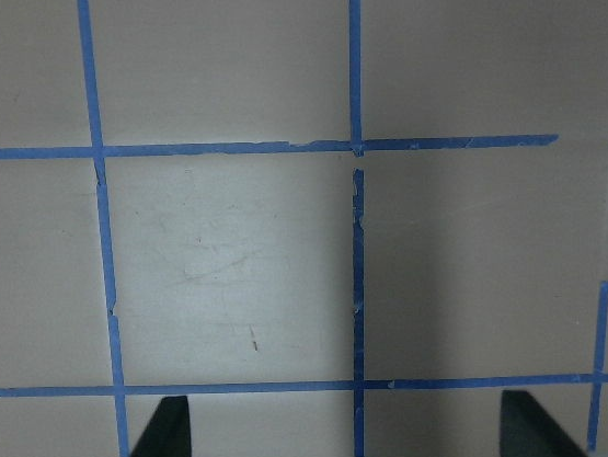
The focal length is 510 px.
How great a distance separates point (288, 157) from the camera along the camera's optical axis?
46.9cm

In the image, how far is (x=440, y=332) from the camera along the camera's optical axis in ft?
1.655

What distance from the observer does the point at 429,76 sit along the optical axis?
1.493 ft

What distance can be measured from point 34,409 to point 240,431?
211mm

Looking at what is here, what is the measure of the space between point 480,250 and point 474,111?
13.2 cm

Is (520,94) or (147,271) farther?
(147,271)

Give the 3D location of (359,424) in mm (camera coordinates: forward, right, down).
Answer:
(524, 57, 201)

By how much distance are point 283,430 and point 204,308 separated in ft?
0.499

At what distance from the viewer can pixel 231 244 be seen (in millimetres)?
485

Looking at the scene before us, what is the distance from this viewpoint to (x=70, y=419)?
0.521m

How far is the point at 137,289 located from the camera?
19.44 inches

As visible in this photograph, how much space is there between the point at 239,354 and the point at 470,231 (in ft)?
0.840

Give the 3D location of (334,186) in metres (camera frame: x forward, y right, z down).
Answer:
(0.475, 0.029, -0.039)

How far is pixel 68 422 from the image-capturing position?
20.54 inches

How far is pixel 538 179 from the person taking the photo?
1.557ft

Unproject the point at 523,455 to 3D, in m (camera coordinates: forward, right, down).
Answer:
(0.132, 0.057, 0.059)

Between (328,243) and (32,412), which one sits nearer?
(328,243)

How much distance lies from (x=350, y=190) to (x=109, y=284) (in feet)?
0.820

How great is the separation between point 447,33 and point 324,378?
13.71 inches

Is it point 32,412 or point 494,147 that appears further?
point 32,412

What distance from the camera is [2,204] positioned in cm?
47.6
